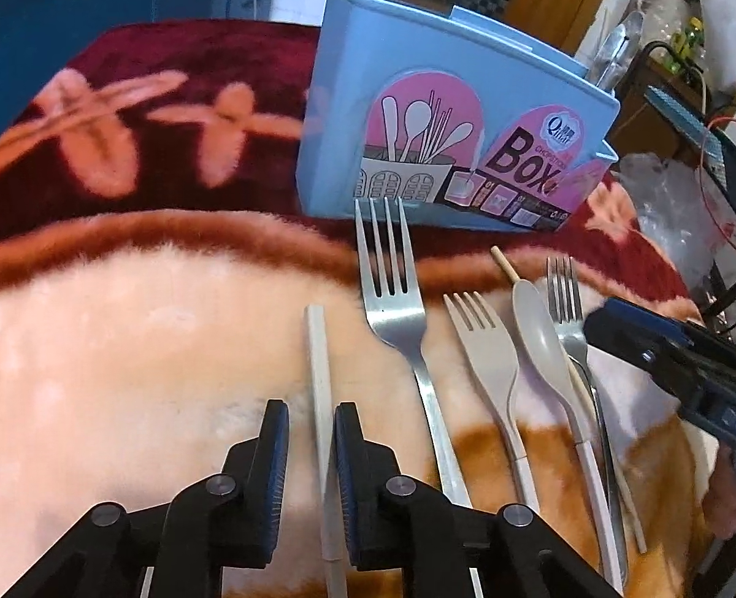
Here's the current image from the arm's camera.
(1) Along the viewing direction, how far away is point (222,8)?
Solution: 831 mm
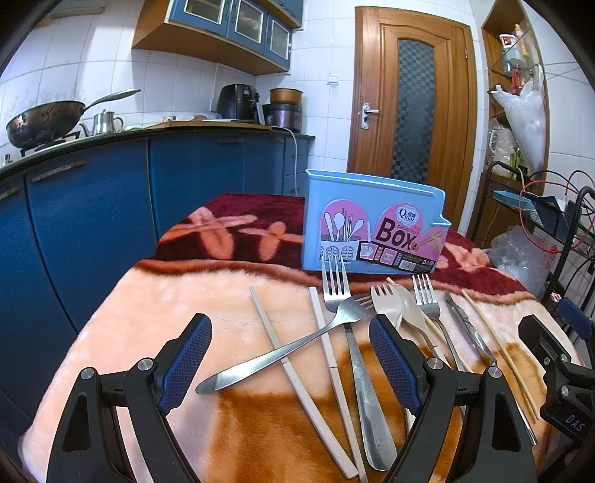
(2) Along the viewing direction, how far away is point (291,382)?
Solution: 132 mm
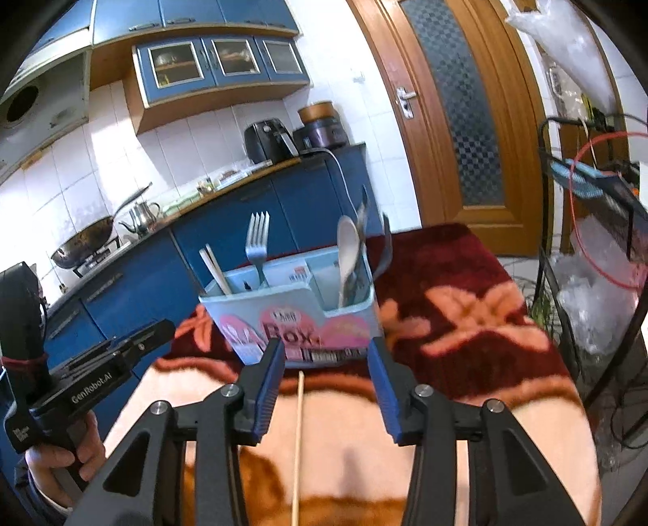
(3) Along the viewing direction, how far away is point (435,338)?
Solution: 261 mm
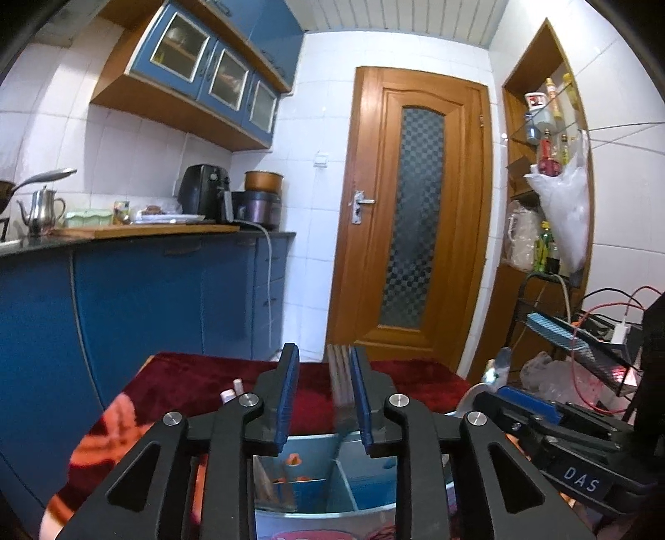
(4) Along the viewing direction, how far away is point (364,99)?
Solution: 1177 mm
